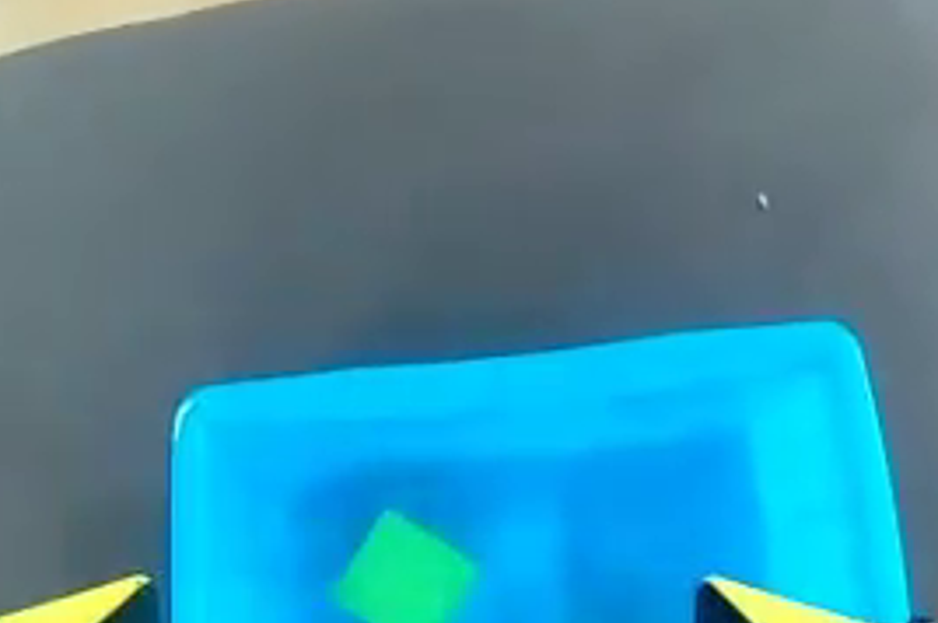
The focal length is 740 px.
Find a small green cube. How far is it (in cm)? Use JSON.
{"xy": [404, 582], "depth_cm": 19.7}
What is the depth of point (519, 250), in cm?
25.7
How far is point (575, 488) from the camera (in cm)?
22.3
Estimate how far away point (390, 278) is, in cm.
25.8
